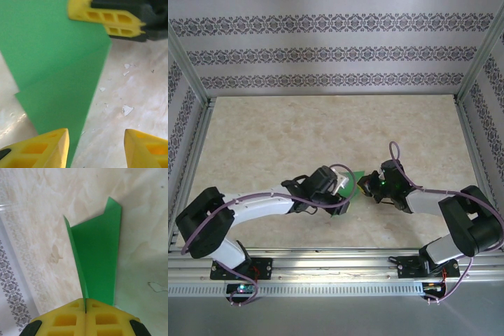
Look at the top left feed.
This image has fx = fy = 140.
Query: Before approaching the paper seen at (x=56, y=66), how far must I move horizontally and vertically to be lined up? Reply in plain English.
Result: Aligning the claw with the paper seen at (x=56, y=66) in the tool frame takes 1.5 inches to the left and 1.2 inches up.
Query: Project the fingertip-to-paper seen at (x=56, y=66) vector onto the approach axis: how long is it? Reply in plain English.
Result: The approach depth from the fingertips to the paper seen at (x=56, y=66) is about 2.3 inches.
